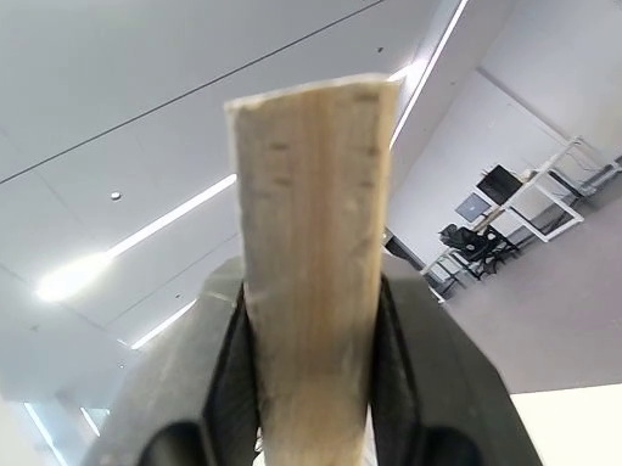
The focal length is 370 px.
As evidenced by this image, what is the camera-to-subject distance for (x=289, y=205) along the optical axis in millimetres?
61

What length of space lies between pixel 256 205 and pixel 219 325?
0.074ft

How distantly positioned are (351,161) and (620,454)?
0.506 m

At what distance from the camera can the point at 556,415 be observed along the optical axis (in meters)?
0.507

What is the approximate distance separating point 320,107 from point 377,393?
0.181 feet

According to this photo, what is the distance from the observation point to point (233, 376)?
0.204 ft

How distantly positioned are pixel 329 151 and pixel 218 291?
3.6 cm

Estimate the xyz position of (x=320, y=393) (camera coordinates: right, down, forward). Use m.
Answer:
(0.002, 0.033, 0.075)

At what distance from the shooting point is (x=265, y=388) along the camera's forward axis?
7.5cm

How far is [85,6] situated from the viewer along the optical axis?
1505 millimetres

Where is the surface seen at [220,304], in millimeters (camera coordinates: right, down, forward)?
(-17, 14, 70)

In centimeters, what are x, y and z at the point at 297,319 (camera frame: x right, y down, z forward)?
(-0.2, 1.6, 6.8)

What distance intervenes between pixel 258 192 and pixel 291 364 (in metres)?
0.034

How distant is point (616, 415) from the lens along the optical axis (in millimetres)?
420

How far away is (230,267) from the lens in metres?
0.080

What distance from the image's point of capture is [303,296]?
2.62 inches

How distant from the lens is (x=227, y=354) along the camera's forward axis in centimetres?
6.1
